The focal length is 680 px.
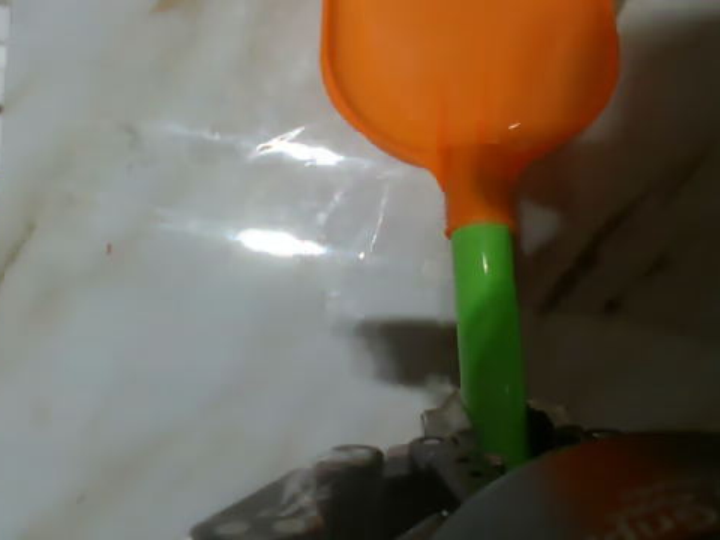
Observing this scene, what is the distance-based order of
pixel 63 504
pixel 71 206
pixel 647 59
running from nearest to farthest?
1. pixel 647 59
2. pixel 71 206
3. pixel 63 504

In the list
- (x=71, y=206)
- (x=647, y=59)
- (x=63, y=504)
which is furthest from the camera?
(x=63, y=504)

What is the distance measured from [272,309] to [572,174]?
0.483 ft

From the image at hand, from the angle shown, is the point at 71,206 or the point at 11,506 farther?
the point at 11,506

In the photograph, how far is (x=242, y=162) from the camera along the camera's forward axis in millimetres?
299

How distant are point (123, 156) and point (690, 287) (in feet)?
0.851

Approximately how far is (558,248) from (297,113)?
0.130m

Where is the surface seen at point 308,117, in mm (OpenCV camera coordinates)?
(-22, -66, 293)

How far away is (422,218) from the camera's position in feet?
0.994

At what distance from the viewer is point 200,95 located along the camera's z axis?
293 mm

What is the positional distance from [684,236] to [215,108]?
8.42 inches

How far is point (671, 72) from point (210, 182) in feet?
0.663

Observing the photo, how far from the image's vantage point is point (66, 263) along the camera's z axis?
311mm

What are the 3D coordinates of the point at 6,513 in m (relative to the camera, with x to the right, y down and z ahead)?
(-0.175, 0.121, 0.341)

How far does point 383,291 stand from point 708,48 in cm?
17.2

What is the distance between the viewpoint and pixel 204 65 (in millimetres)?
290

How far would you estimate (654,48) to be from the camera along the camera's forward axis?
28.2cm

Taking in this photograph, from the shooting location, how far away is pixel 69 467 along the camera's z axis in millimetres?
334

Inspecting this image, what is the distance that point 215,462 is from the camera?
13.11 inches

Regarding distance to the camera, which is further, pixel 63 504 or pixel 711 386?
pixel 63 504

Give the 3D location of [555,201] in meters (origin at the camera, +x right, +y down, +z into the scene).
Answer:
(0.086, -0.030, 0.297)

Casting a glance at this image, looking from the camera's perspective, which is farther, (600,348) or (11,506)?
(11,506)

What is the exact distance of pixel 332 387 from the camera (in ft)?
1.062
